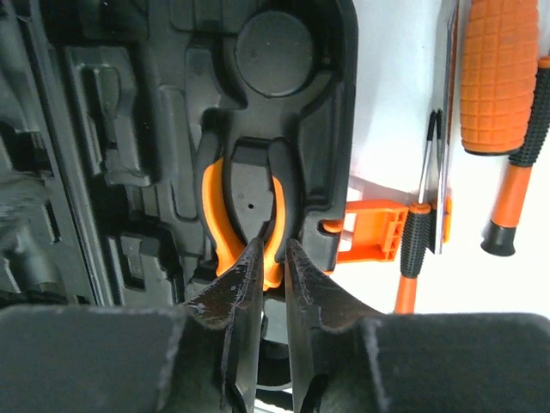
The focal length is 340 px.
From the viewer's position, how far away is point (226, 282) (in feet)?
0.31

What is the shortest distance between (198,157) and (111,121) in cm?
5.7

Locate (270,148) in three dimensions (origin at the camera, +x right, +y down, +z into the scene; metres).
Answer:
(-0.004, -0.029, 0.170)

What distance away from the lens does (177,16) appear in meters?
0.16

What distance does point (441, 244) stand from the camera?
0.608 feet

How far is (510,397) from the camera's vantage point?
30 mm

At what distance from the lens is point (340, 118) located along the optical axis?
14.3 cm

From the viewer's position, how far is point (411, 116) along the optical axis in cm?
16.4

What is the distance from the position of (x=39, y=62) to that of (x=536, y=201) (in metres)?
0.26

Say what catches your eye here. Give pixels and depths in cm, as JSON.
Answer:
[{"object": "orange-handled pliers", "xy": [215, 219], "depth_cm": 18.8}]

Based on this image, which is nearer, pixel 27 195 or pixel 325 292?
pixel 325 292

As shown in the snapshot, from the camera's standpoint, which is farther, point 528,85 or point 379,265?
point 379,265

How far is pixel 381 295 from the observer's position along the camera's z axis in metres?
0.21

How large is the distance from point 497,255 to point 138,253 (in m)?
0.21

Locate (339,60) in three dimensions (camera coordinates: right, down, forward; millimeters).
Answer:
(27, -63, 145)

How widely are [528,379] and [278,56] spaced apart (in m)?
0.15

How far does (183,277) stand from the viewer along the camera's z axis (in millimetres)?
232

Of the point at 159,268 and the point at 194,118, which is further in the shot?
the point at 159,268
